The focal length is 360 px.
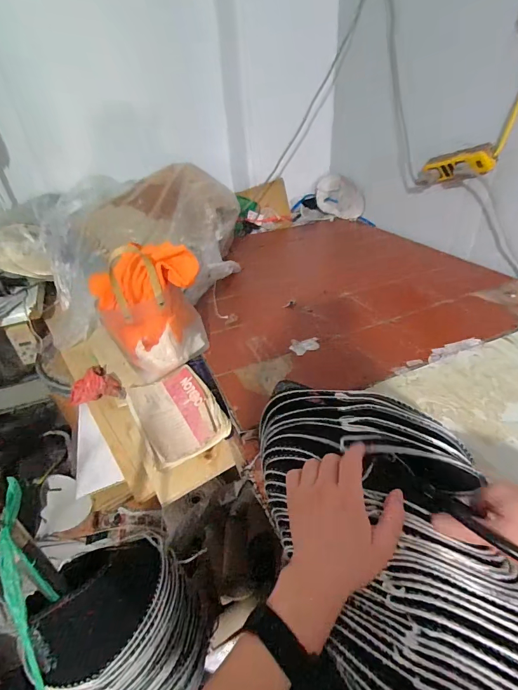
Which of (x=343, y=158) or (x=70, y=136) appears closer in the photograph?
(x=70, y=136)

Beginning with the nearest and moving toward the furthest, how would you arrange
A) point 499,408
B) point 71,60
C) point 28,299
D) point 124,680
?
point 124,680
point 499,408
point 28,299
point 71,60

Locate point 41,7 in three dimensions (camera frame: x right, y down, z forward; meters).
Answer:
(-0.659, -1.023, 1.101)

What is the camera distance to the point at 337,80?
4.156ft

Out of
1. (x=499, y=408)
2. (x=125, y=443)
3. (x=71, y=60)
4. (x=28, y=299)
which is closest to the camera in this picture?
(x=499, y=408)

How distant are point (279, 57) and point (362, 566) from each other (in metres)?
1.405

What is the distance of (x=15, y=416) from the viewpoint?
1512 mm

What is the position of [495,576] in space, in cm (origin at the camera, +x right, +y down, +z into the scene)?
(21.3, 20.9, 32.7)

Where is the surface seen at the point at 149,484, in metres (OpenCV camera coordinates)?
(-0.175, 0.222, 0.579)

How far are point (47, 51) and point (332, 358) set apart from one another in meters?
1.314

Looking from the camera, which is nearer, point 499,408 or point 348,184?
point 499,408

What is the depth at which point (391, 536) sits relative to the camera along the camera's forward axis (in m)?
0.332

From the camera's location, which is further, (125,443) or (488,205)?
(488,205)

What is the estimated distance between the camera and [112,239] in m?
0.970

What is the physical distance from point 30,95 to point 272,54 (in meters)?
0.763

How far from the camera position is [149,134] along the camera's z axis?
4.684 ft

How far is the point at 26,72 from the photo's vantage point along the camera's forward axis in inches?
43.34

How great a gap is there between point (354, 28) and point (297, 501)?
144.0cm

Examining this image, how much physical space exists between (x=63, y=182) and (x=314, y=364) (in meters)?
1.104

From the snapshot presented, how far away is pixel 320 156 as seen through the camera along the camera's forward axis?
140.2 cm

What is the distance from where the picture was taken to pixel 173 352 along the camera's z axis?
681mm

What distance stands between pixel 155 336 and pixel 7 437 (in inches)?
49.06

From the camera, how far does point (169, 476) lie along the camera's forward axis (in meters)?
0.562
